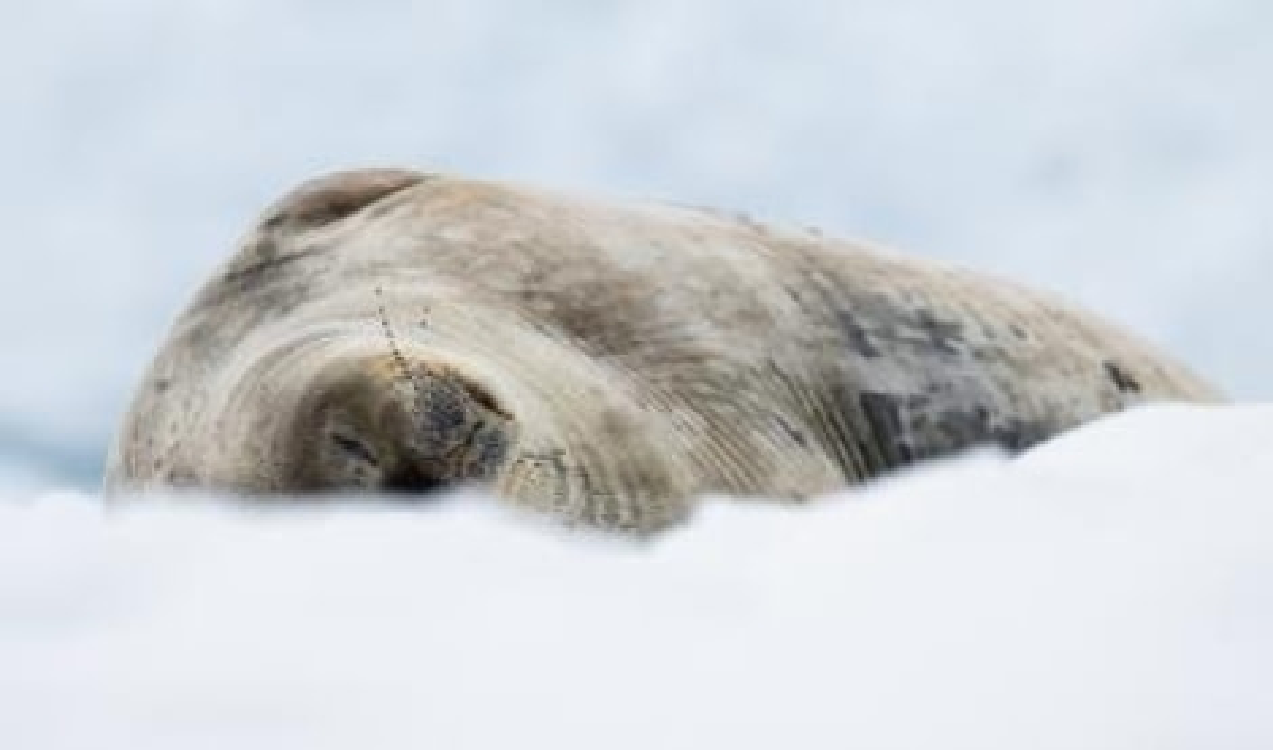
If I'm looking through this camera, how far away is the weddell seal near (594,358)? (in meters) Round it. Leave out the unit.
4.1
